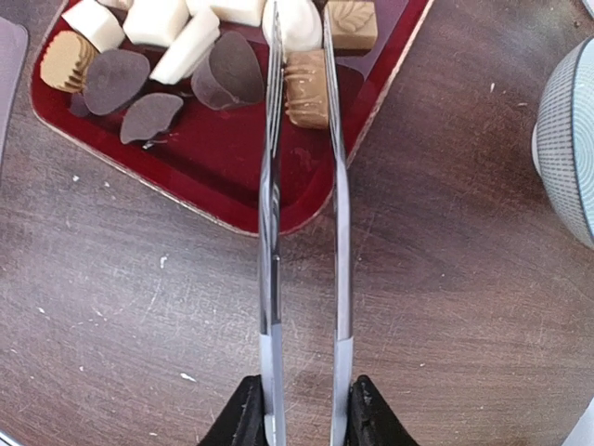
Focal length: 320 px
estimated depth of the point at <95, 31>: 4.1 in
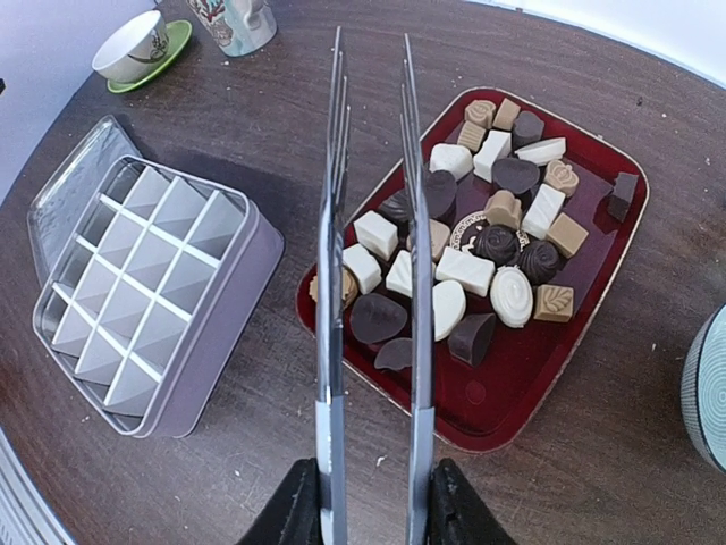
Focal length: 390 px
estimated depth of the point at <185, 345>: 8.5 in
